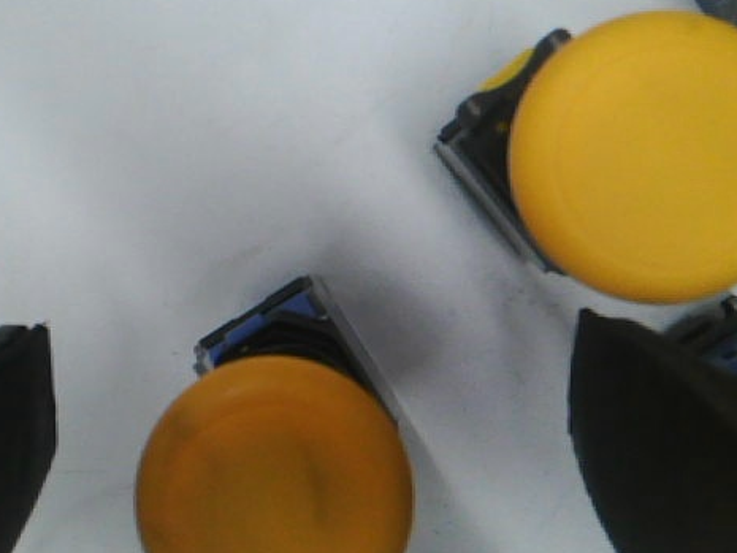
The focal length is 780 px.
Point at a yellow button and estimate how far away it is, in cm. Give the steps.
Location: (660, 141)
Edges: (660, 13), (660, 301)
Size in the image = 301 - 13 = 288 px
Physical size: about 3.7 cm
Distance = focal length * physical size / size in the image = 780 * 3.7 / 288 = 10.0 cm
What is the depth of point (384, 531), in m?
0.104
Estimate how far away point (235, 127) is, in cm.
17.7
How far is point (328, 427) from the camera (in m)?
0.104
